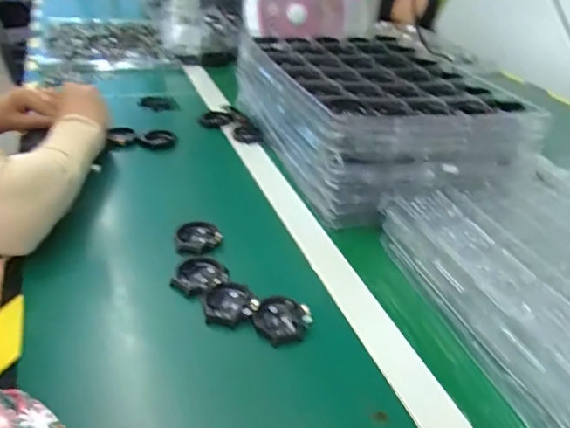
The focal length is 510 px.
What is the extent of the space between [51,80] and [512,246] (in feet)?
3.063

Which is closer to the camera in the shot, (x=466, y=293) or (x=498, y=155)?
(x=466, y=293)

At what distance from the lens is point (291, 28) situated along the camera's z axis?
130.3 centimetres

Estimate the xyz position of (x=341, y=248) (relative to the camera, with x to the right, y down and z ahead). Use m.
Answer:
(0.072, 0.044, 0.650)

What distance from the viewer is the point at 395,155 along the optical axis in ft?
1.998

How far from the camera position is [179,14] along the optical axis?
134.5cm

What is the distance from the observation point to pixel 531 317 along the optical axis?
456mm

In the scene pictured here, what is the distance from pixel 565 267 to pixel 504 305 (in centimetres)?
8.3

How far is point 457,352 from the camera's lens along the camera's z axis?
1.629ft

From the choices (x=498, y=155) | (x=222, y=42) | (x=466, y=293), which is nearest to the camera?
(x=466, y=293)

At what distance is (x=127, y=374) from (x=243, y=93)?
648 millimetres

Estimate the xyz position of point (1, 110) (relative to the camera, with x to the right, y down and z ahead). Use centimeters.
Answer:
(-42.8, -15.6, 77.2)

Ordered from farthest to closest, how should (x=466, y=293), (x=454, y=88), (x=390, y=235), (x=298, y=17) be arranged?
(x=298, y=17), (x=454, y=88), (x=390, y=235), (x=466, y=293)

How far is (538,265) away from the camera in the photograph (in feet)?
1.659

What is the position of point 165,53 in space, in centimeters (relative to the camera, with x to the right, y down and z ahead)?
(-29.1, -38.9, 124.4)

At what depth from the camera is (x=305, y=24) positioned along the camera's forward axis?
123.9 cm

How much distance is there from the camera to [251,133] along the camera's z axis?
86.1cm

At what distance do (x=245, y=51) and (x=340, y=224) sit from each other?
0.459 m

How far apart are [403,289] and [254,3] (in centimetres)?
104.2

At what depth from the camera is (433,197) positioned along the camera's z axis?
61.5 cm

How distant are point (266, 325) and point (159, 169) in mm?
430

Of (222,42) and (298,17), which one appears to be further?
(222,42)
